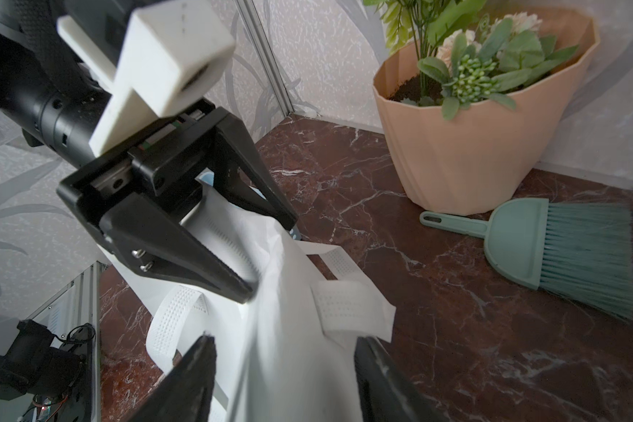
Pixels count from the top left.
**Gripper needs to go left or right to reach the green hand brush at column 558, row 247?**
Should be right.

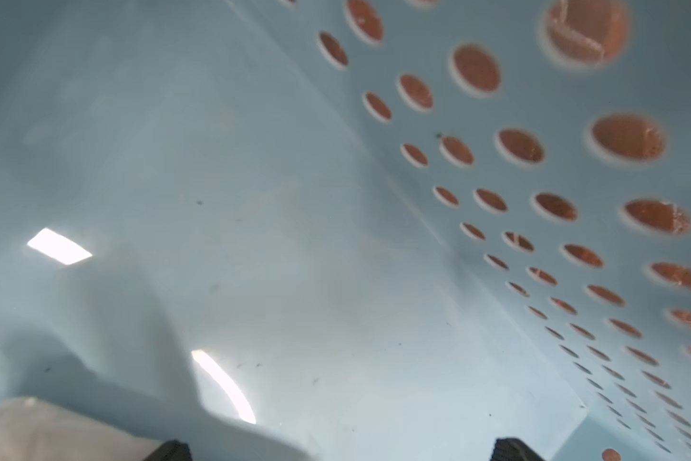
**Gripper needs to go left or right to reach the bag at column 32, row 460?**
Should be left.

